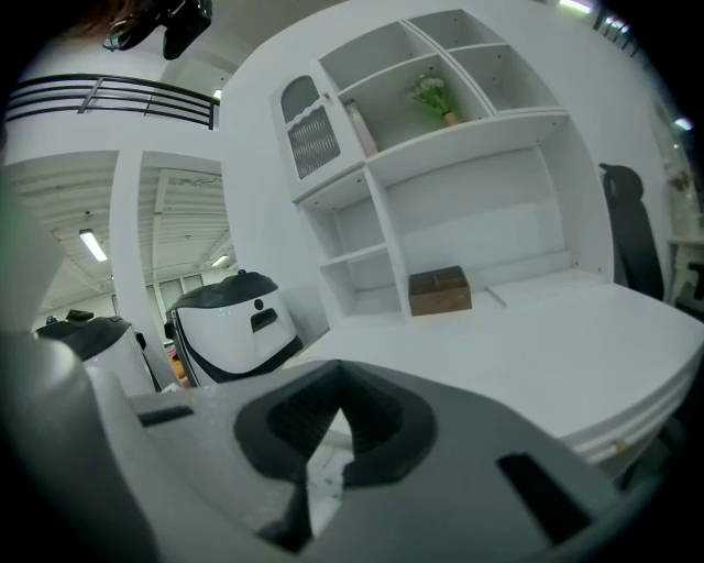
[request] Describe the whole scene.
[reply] A gripper is in the foreground before a white desk with a tall hutch, which holds a small plant and has a brown box below. Rounded black-and-white machines stand to the left, near wide openings and a black railing above. A dark chair back is on the right.
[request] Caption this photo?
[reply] A robot gripper faces a white desk with built-in shelving in a bright indoor space.
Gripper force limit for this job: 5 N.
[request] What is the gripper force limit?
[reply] 5 N
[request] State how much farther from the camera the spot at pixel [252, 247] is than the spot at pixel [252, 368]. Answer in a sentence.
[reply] Seen from the camera, the spot at pixel [252, 247] lies further off than the spot at pixel [252, 368] by about 20.5 inches.
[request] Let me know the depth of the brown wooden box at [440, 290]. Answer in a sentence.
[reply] The brown wooden box at [440, 290] sits 18.5 inches from the camera.
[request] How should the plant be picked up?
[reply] Gently, by its base rather than the leaves.
